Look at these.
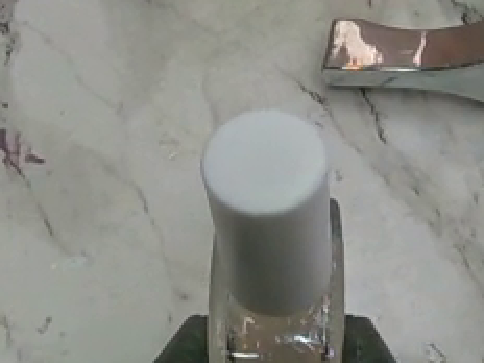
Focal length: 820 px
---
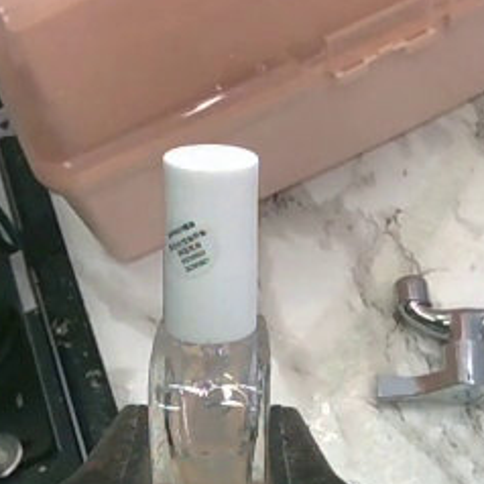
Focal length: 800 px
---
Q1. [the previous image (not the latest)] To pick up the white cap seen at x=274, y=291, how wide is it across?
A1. 1.4 cm.

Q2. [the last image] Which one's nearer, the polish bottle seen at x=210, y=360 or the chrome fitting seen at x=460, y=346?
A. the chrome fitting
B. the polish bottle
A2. B. the polish bottle

